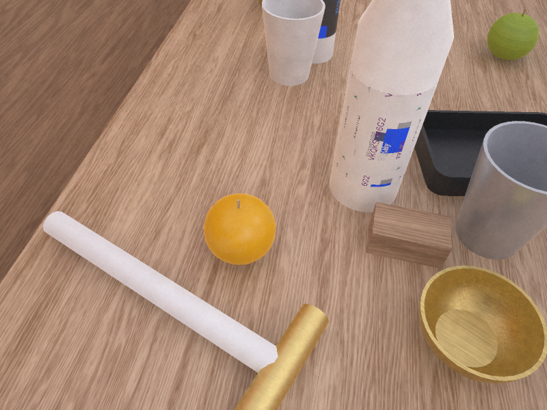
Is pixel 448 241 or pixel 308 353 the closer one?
pixel 308 353

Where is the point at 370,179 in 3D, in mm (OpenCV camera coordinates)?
(95, -25, 429)

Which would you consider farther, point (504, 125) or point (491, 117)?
point (491, 117)

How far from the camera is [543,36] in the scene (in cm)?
72.2

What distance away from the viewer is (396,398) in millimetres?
344

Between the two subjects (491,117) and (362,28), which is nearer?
(362,28)

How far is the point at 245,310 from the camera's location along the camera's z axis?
1.276ft

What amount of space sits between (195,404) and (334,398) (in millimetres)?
108

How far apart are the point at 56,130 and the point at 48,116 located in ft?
0.125

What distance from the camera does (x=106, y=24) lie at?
0.969 meters

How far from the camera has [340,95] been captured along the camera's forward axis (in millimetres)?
602

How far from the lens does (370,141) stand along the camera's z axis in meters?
0.395

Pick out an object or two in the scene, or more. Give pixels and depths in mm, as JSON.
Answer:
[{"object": "bowl", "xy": [482, 324], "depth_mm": 381}, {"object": "cup", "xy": [291, 37], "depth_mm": 548}, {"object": "hammer", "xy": [204, 316], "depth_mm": 357}]

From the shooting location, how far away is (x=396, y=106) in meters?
0.361

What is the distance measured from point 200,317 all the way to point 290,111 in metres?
0.317

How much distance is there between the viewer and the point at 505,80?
636 mm

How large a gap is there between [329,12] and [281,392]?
490 millimetres

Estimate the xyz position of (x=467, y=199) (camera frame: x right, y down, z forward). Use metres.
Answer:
(0.185, -0.006, 0.415)
